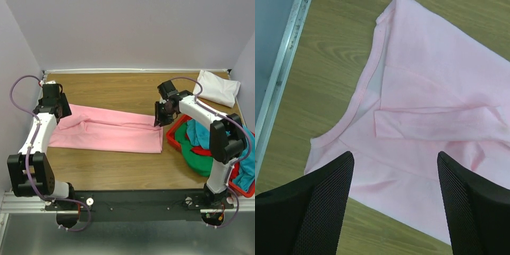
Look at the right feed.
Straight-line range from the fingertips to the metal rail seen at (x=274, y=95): 23.4 centimeters.
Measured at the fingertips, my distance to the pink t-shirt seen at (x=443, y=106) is 14.3 centimeters.
